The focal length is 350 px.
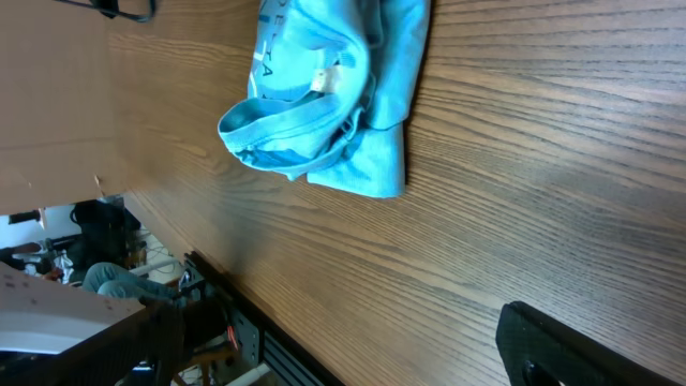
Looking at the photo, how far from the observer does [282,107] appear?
0.311 meters

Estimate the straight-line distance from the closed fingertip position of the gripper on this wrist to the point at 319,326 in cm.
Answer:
36.1

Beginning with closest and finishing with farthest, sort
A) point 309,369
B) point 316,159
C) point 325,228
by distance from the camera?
point 316,159 < point 325,228 < point 309,369

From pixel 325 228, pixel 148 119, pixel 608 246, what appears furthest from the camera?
pixel 148 119

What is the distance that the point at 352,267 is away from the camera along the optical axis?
1.227 feet

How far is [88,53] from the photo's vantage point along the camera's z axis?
0.769 metres

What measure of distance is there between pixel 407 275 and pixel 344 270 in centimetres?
8.3

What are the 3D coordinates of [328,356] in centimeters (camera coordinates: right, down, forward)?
(-1.4, 20.4, 42.9)

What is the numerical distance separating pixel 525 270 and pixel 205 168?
0.484 meters

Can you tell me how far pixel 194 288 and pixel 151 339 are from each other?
56.4cm

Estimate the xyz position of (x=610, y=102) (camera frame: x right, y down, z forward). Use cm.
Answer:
(16.0, -5.3, 20.4)

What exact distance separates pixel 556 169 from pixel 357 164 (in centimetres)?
14.9

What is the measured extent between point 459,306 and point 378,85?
196 millimetres

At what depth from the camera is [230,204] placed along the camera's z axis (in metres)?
0.529

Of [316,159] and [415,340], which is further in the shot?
[415,340]

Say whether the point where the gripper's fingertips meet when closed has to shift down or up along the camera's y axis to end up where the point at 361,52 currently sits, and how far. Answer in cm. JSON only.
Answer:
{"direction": "up", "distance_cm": 13.5}

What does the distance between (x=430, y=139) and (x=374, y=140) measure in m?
0.046

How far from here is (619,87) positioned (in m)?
0.200

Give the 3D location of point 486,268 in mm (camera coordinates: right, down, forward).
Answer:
(115, 61, 273)

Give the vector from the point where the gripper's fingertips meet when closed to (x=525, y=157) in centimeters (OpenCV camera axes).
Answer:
(12.9, -5.9, 14.5)

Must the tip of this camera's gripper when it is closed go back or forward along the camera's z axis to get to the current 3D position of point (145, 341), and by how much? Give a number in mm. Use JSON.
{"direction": "back", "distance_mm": 17}

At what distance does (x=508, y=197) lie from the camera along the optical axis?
0.828 ft

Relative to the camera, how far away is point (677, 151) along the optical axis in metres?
0.188

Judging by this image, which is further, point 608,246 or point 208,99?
point 208,99

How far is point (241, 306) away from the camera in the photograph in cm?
52.3

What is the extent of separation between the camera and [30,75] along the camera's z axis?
0.717 meters

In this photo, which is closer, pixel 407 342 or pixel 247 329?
pixel 407 342
